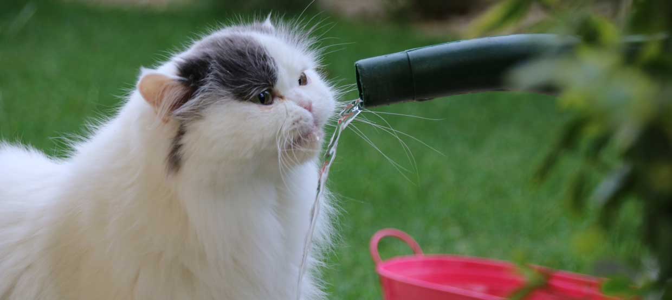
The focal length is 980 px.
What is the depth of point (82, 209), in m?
0.67
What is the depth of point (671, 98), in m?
0.38
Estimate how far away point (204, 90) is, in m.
0.64
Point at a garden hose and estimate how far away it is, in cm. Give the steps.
Pixel: (453, 68)
Edge pixels: (357, 84), (645, 38)
Span in pixels = √((645 − 357)² + (84 − 38)²) = 292 px
Physical span ≈ 17.0 cm
Distance from the camera = focal length × physical span ÷ span in pixels = 980 × 17.0 ÷ 292 = 57.1 cm
